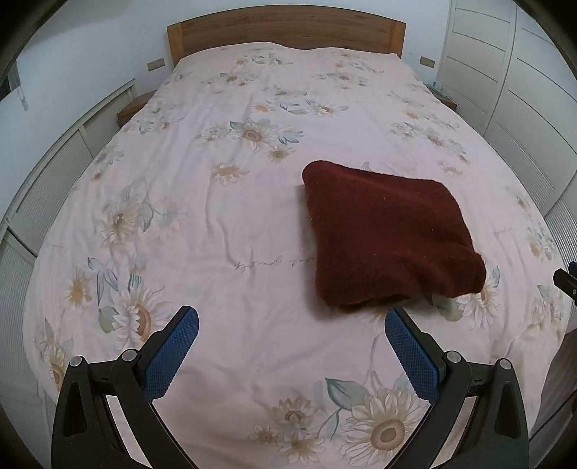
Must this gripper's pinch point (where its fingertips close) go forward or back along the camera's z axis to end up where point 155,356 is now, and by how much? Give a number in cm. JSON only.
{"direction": "back", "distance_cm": 6.5}

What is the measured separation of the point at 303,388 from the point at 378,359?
10.2 cm

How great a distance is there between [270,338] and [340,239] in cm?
15.3

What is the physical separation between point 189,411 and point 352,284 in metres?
0.265

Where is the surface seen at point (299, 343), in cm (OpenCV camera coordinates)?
(1.2, 12.7, 26.0)

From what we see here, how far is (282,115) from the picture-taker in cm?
58.3

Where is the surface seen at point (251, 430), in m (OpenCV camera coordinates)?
(-0.048, 0.230, 0.197)

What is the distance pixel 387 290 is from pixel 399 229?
91 millimetres

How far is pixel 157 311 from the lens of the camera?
267 millimetres

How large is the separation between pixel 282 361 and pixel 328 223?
185mm

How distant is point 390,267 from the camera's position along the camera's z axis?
0.244 m

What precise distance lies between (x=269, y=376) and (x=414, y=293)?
204 mm

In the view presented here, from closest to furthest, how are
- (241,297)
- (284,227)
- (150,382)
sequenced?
(150,382) < (241,297) < (284,227)

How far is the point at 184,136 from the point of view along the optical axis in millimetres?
529

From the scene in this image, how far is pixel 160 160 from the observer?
0.466m

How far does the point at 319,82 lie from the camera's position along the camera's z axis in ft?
2.664

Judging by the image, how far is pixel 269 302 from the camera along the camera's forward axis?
0.290 meters

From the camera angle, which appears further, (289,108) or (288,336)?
(289,108)

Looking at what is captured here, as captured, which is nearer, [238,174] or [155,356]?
[155,356]

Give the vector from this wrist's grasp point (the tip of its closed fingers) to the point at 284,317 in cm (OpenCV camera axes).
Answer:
(-0.7, 6.2, 14.8)

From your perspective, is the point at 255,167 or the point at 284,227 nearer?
the point at 284,227

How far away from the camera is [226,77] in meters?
0.844

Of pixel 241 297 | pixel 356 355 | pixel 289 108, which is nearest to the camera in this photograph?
pixel 356 355

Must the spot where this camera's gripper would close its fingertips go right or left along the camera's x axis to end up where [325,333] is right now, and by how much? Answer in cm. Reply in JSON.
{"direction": "right", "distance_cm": 4.5}

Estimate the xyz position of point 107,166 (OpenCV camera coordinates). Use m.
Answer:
(-0.554, -0.230, 0.472)

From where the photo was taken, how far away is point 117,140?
0.565 meters

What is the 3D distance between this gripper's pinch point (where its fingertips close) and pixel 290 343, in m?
0.159
